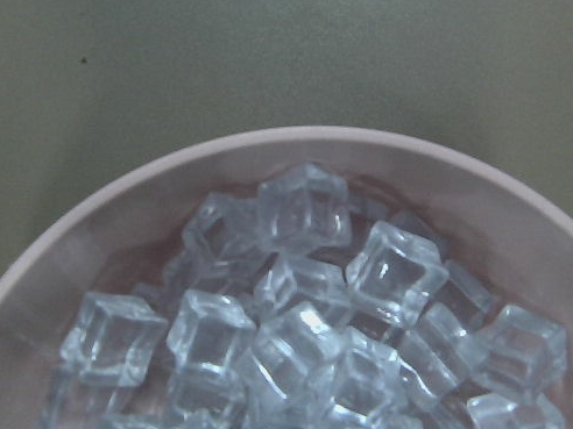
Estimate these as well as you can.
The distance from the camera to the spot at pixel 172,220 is 175 millimeters.
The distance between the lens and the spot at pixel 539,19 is 235 millimeters.
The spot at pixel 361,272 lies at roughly 169 millimeters from the camera.
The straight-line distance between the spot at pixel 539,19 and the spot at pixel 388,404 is 179 millimeters.
